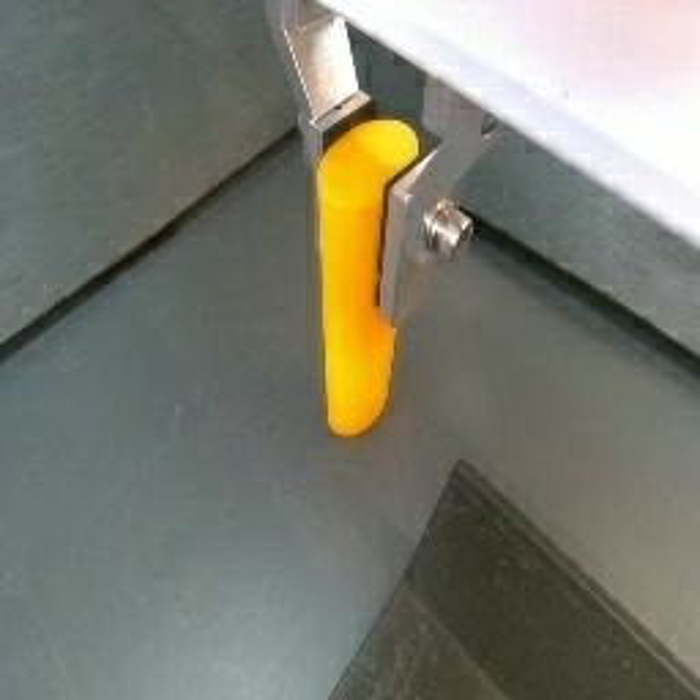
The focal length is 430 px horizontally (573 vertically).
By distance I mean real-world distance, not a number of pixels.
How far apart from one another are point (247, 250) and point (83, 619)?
0.533 feet

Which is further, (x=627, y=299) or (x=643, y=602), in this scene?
(x=627, y=299)

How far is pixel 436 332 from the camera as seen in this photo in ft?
0.728

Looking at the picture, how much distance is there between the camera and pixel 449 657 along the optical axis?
0.144 m

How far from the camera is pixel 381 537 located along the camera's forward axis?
17.2cm

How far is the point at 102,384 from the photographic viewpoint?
0.215 m

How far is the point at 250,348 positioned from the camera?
0.222m

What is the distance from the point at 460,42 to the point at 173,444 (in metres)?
0.173

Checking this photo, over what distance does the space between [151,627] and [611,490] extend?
0.188 m

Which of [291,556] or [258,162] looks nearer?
[291,556]

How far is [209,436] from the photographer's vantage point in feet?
0.650

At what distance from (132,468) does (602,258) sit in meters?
0.238

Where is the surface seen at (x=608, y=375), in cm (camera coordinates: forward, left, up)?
(20.4, -12.8, -0.8)

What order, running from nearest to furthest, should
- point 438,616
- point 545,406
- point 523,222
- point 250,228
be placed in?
1. point 438,616
2. point 545,406
3. point 523,222
4. point 250,228

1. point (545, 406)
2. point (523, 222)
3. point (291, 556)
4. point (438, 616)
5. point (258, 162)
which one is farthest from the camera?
point (258, 162)

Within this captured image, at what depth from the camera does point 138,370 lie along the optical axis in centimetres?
21.8

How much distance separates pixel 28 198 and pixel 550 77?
25.9 centimetres

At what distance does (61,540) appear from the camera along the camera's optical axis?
177 millimetres

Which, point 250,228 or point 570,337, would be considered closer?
point 570,337

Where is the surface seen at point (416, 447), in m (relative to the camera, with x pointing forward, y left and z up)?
(0.191, -0.034, -0.031)

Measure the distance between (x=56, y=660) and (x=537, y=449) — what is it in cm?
20.1

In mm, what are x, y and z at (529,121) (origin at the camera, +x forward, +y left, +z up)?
(70, -31, 29)

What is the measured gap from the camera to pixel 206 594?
0.165 meters
